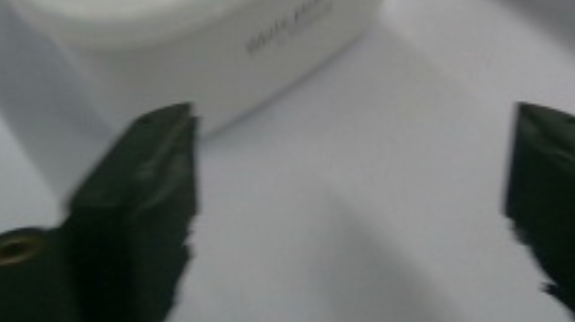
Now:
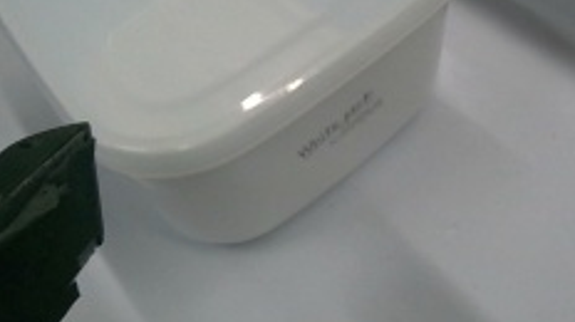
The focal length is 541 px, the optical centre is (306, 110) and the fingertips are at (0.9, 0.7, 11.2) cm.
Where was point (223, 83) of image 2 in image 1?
out of view
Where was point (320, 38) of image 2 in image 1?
out of view
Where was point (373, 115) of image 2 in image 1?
[321, 20]
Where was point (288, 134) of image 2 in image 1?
[237, 21]
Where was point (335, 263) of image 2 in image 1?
[276, 182]
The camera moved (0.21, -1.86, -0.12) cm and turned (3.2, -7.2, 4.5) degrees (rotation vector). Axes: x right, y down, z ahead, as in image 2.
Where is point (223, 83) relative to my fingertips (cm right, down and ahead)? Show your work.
Match in image 1: out of view, so can't triangulate
Depth ≈ 12.1 cm
Right of the camera = (x − centre x) × depth / focal length = (223 − 306) × 12.1 / 541 = -1.9 cm
Down from the camera = (y − centre y) × depth / focal length = (83 − 110) × 12.1 / 541 = -0.6 cm
Offset = (right, down, depth) − fingertips = (-1.9, -0.6, 12.1) − (0.9, 0.7, 11.2) = (-2.8, -1.3, 0.9) cm
Would closing now pinch that exact spot? maybe
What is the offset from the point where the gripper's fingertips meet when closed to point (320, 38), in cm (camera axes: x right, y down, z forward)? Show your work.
Match in image 1: out of view, so can't triangulate
Depth ≈ 12.5 cm
Right of the camera = (x − centre x) × depth / focal length = (320 − 306) × 12.5 / 541 = 0.3 cm
Down from the camera = (y − centre y) × depth / focal length = (38 − 110) × 12.5 / 541 = -1.7 cm
Offset = (right, down, depth) − fingertips = (0.3, -1.7, 12.5) − (0.9, 0.7, 11.2) = (-0.6, -2.4, 1.3) cm
Would closing now pinch that exact spot? no
